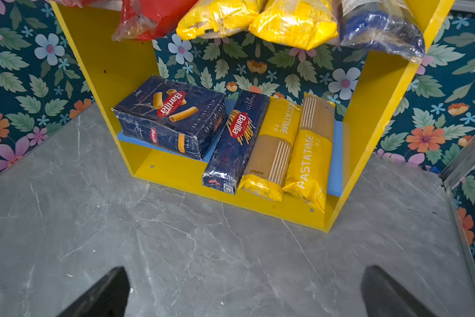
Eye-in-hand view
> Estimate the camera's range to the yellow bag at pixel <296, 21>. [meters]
0.224 m, roughly.
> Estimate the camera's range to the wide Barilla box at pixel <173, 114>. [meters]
0.482 m, roughly.
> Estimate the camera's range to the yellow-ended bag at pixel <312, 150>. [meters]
0.448 m, roughly.
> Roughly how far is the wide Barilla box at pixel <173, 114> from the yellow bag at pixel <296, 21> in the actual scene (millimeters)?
~326 mm
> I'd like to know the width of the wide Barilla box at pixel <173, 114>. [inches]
I'd say 8.5 in.
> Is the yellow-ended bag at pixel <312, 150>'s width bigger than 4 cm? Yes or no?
Yes.
